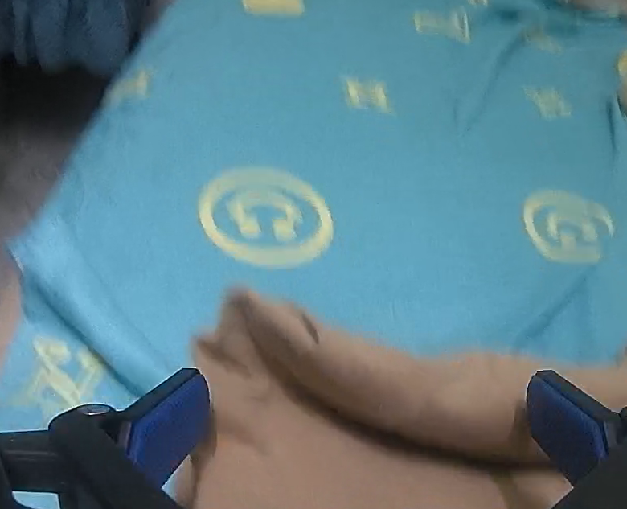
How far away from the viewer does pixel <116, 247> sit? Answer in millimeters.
Around 306 mm
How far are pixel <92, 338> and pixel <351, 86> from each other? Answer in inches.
Around 12.9 in
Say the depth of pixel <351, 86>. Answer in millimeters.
Around 491 mm
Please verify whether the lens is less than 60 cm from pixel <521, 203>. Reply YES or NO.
YES
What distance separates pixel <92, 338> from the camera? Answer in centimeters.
Around 24.6 cm
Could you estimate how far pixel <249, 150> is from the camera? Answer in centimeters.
Around 38.9 cm
